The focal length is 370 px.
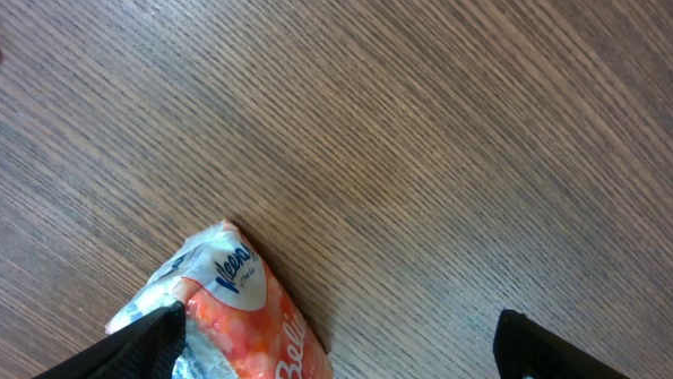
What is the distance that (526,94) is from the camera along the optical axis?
0.128 metres

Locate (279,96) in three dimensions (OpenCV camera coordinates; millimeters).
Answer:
(-20, -32, 129)

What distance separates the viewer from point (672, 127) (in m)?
0.131

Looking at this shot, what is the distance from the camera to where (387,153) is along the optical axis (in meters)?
0.133

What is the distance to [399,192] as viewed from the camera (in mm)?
136

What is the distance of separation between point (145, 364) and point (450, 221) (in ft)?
0.352

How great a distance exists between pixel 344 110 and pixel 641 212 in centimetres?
12.0

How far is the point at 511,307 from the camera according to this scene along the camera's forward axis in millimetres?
147

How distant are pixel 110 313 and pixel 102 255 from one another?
0.085 ft

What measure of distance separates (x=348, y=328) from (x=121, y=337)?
9.4cm

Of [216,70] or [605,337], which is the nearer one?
[216,70]

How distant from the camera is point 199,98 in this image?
12.9 cm

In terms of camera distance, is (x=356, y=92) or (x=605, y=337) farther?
(x=605, y=337)

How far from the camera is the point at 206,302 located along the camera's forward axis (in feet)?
0.311

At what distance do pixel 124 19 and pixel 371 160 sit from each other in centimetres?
9.7

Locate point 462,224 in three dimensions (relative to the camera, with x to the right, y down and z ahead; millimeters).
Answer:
(48, 13, 139)

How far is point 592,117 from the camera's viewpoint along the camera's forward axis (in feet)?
0.427

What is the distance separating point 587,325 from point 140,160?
0.188 m

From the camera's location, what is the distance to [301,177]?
135mm

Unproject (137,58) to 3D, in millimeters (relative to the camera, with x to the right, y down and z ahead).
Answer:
(-69, -45, 126)

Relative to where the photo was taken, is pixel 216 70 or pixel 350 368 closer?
pixel 216 70
